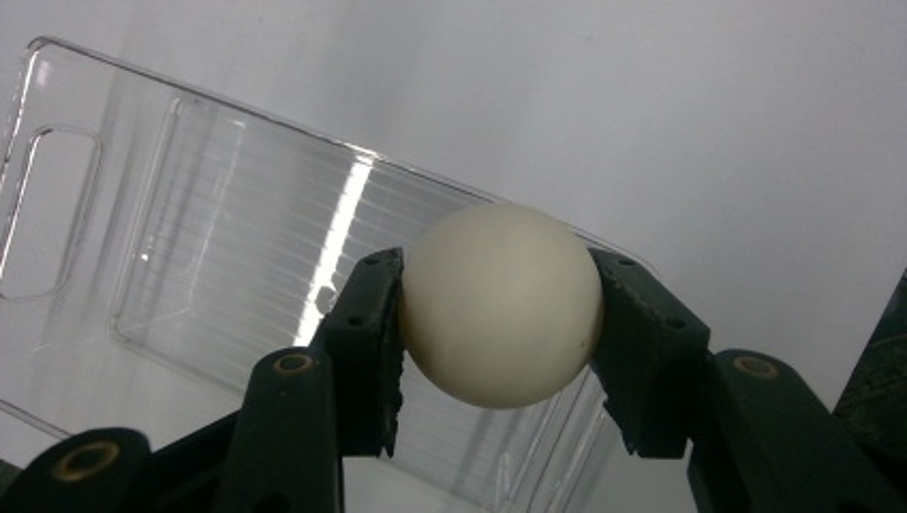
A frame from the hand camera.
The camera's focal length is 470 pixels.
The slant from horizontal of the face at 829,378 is 0°.
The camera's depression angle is 80°.
